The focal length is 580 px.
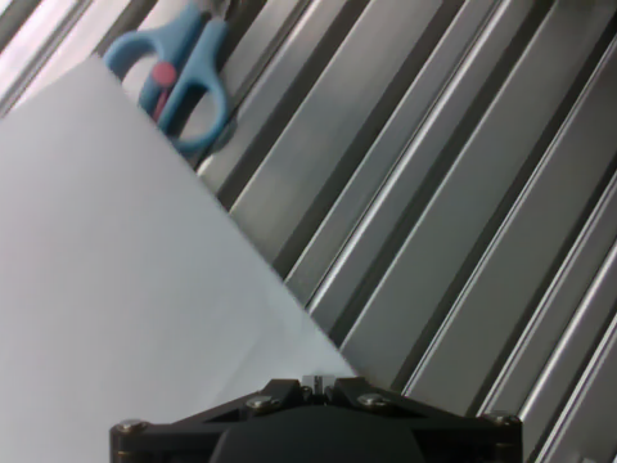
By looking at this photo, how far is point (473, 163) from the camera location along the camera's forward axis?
28.5cm

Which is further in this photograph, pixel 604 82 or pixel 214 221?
pixel 604 82

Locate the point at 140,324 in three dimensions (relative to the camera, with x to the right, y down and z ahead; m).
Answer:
(-0.076, 0.042, 0.265)

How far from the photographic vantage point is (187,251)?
0.269 metres

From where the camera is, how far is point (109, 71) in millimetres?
266

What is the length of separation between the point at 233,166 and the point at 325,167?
0.144ft

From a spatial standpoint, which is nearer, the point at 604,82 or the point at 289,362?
the point at 289,362

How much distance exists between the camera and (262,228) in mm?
274

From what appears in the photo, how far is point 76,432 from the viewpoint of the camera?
261 millimetres

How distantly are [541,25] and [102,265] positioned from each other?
0.244 metres

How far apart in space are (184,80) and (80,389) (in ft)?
0.476

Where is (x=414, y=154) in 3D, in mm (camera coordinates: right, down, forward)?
(52, -37, 282)

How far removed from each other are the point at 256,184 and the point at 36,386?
131 mm

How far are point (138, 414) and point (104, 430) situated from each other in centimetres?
1.6

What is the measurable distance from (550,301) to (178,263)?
181 millimetres

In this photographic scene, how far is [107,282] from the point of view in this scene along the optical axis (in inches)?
10.43

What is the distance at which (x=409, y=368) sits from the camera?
10.90 inches

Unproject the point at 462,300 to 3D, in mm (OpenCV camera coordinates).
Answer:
(75, 33, 280)

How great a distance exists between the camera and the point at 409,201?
0.281 meters

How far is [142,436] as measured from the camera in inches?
4.46
